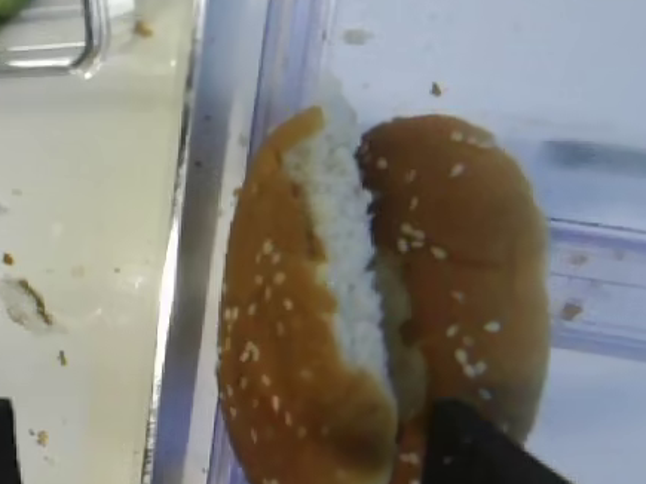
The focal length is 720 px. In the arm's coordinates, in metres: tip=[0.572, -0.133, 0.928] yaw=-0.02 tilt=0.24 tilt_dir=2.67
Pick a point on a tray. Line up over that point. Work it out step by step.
Tray: pixel (80, 17)
Going straight down, the gripper lands at: (247, 390)
Error right in the image ≈ -0.062 m
Error up in the image ≈ 0.073 m
Image right, in the arm's axes = (cos(yaw), sin(yaw)) = (cos(-0.02), sin(-0.02)) = (1.000, -0.020)
Image up, in the arm's axes = (-sin(yaw), cos(yaw)) = (0.020, 1.000)
Move = error right × image right + error up × image up = -0.062 × (1.000, -0.020) + 0.073 × (0.020, 1.000) = (-0.061, 0.074) m
Goal = tip + move = (0.572, -0.133) + (-0.061, 0.074) = (0.511, -0.059) m
Distance to move = √((-0.061)² + 0.074²) = 0.096 m
Lined up already (within 0.02 m)? 0.096 ≥ 0.02, so no
